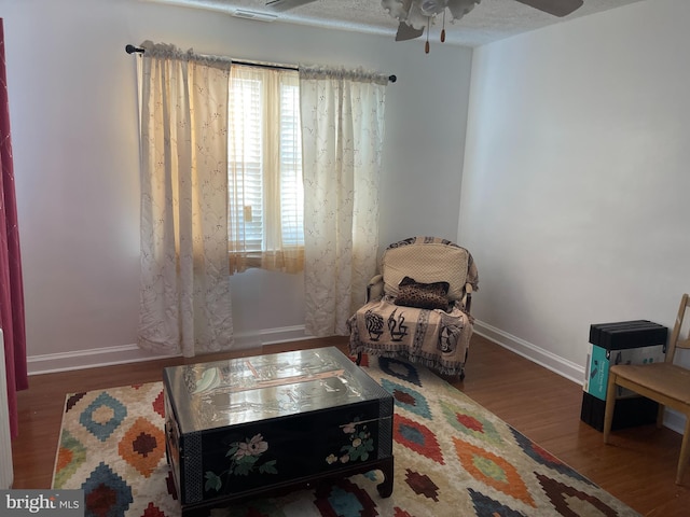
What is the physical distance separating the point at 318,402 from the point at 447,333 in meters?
1.44

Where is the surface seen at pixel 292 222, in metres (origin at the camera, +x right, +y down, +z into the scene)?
(-0.41, -0.28, 3.88)

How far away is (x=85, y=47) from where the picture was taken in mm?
3186

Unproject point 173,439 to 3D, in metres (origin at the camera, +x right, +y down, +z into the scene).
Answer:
(-0.70, 0.74, 2.05)

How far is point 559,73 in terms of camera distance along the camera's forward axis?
3564 millimetres

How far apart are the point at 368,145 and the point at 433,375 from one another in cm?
184

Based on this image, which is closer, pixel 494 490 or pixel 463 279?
pixel 494 490

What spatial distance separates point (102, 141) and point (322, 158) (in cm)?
152

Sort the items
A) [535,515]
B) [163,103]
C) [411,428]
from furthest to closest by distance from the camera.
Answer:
1. [163,103]
2. [411,428]
3. [535,515]

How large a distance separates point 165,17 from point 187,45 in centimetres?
21

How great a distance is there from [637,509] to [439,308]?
1.68 meters

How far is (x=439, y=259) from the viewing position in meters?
3.90

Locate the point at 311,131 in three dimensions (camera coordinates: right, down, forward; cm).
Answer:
(-26, -95, 376)

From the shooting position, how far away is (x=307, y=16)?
3518 mm

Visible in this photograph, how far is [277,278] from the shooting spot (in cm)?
398

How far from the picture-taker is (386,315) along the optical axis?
3439mm

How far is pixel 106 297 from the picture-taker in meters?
3.49

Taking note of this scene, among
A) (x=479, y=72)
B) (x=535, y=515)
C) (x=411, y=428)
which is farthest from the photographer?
(x=479, y=72)

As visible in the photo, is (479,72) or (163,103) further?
(479,72)

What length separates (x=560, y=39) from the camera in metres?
3.54

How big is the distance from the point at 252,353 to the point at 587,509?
2.43m

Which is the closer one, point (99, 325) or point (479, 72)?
point (99, 325)

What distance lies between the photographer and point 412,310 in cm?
349
